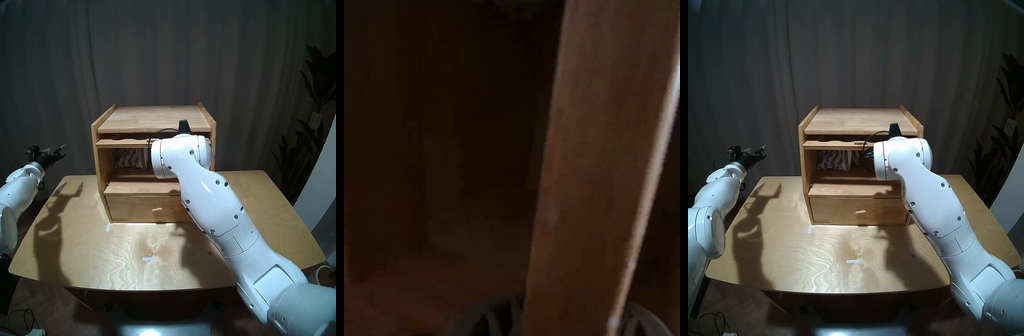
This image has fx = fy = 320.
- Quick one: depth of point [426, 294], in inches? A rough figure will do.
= 8
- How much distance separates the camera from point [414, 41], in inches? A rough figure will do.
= 8
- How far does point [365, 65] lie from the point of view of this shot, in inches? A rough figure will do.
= 7
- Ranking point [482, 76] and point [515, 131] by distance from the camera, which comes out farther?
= point [515, 131]
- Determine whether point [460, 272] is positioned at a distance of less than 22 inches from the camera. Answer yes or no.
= Yes.
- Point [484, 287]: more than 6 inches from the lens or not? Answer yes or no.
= Yes.
